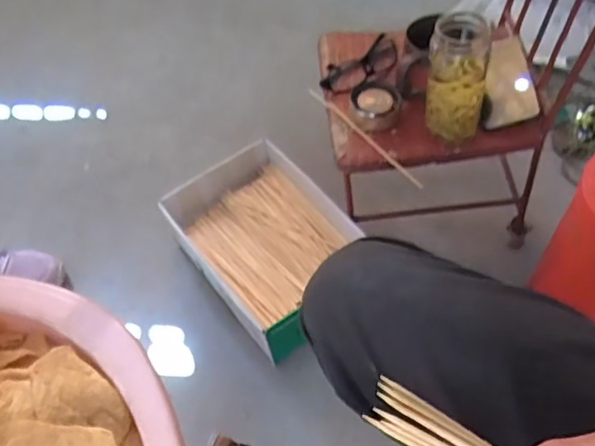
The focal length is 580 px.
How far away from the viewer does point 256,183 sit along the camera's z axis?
0.939 metres

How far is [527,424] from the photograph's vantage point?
1.225ft

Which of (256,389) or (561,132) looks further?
(561,132)

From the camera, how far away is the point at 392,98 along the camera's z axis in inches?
28.84

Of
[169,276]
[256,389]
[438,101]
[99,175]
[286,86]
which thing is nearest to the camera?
[438,101]

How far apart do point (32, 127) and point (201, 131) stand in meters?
0.288

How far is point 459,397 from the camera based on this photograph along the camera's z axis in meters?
0.389

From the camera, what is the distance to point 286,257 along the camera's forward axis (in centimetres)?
86.8

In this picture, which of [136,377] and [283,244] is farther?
[283,244]

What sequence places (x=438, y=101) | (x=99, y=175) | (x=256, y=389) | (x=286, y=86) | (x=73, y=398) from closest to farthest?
(x=73, y=398), (x=438, y=101), (x=256, y=389), (x=99, y=175), (x=286, y=86)

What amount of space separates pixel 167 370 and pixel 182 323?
0.072m

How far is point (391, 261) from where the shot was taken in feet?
1.415

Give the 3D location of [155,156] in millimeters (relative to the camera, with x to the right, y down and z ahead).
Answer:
(-256, -120, 1087)

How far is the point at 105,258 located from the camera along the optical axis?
98.8cm

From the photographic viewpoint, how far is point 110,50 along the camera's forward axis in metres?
1.332

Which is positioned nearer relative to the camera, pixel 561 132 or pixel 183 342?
pixel 183 342

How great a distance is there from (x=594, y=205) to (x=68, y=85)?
125.4 centimetres

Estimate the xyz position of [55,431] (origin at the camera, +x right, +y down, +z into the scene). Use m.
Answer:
(-0.138, 0.120, 0.338)

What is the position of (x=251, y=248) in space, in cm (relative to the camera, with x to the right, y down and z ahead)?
(-6.7, 3.9, 87.7)

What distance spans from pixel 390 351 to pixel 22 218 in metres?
0.824

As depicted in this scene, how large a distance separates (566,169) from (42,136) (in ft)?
3.081

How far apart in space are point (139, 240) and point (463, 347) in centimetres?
67.8

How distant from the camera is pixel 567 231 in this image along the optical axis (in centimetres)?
72.8
